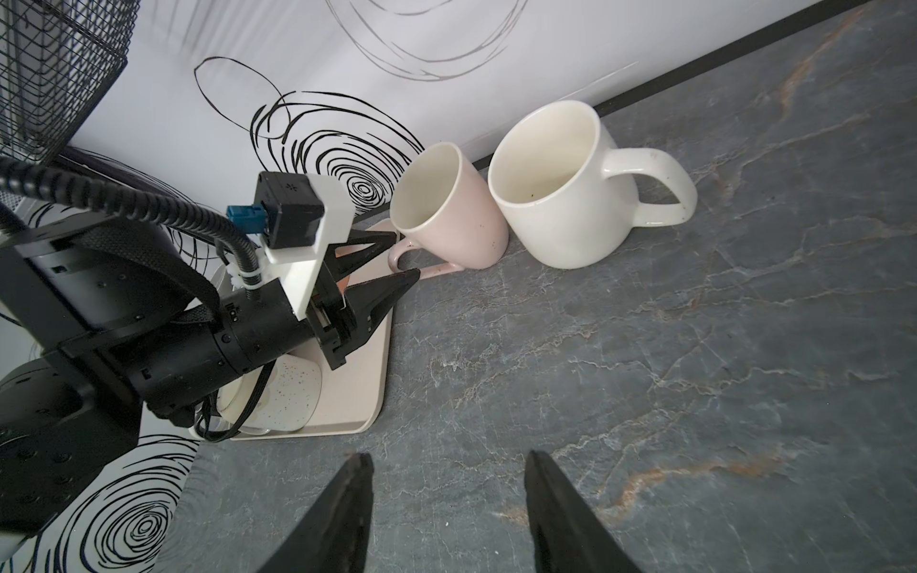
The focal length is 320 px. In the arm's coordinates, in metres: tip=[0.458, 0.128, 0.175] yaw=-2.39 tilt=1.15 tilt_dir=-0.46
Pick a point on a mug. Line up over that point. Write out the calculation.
Mug: at (444, 211)
Going straight down, the gripper lands at: (603, 482)
Offset right in the picture ~ -0.049 m
Offset up in the picture ~ 0.172 m
Picture right, in the arm's axes = (cos(yaw), sin(yaw)) = (cos(-2.39), sin(-2.39)) = (-0.731, -0.683)
Picture up, in the arm's axes = (-sin(yaw), cos(yaw)) = (0.683, -0.731)
Move = offset right * picture right + offset up * picture up = -0.049 * (-0.731, -0.683) + 0.172 * (0.683, -0.731) = (0.153, -0.092) m
Goal = tip + move = (0.458, 0.128) + (0.153, -0.092) = (0.611, 0.036) m
Distance to move = sqrt(0.153**2 + (-0.092)**2) = 0.179 m
Already lined up (within 0.02 m)? 0.179 >= 0.02, so no
